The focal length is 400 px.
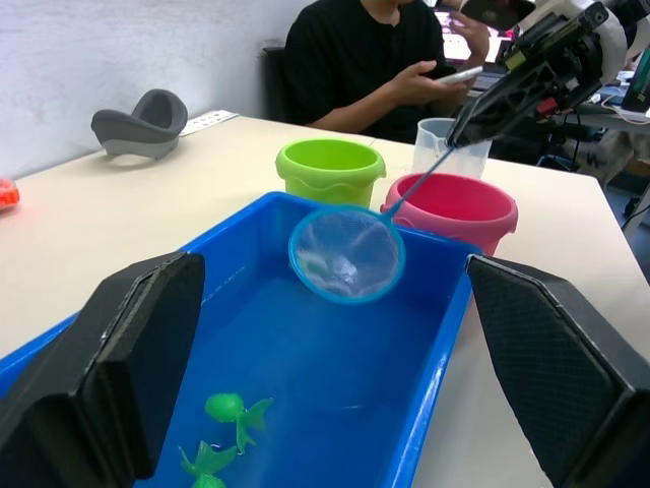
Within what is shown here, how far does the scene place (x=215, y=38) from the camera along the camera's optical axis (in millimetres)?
853

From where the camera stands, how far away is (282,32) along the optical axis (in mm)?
1021

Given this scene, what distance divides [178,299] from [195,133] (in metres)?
0.795

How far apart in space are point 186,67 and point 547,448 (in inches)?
35.44

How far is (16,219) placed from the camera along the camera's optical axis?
47.3cm

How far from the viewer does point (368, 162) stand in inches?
18.07

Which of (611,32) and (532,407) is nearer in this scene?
(532,407)

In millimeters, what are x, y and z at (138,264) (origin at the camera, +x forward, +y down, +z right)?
(77, 4, -36)

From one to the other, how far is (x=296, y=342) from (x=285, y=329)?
0.016 metres

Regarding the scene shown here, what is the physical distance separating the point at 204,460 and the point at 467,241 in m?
0.224

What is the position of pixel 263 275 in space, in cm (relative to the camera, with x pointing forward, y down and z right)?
(36.2, 3.0, -5.4)

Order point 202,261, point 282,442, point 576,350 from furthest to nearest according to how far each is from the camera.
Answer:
point 282,442, point 202,261, point 576,350

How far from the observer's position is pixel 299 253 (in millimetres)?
241

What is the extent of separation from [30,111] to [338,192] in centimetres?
51.2

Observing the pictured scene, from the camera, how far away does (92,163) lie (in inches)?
25.81

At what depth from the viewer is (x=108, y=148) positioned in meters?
0.636

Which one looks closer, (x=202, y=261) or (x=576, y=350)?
(x=576, y=350)

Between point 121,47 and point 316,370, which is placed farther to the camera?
point 121,47

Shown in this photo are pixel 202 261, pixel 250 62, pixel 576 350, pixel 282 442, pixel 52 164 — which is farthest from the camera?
pixel 250 62

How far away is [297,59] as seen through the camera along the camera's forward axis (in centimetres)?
94.7

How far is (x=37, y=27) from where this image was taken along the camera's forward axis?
0.568 m

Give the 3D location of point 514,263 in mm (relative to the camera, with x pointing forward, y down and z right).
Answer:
(84, 5, 41)
